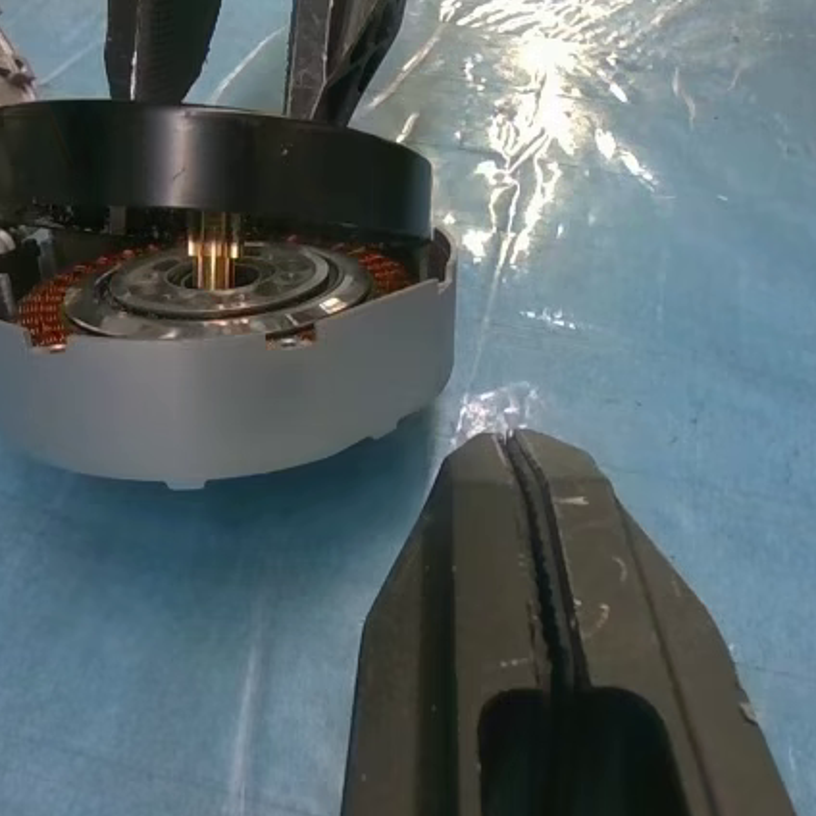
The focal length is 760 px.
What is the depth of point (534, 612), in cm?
6.6
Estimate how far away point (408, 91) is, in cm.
26.2
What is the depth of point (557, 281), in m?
0.201
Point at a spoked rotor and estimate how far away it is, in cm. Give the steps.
Location: (199, 160)
Opposite edges: (198, 211), (203, 107)
Span in the image = sqrt((203 - 198)^2 + (211 - 107)^2) = 104 px
Real span: about 1.3 cm
Distance = focal length * real span / span in the image = 760 * 1.3 / 104 = 9.5 cm
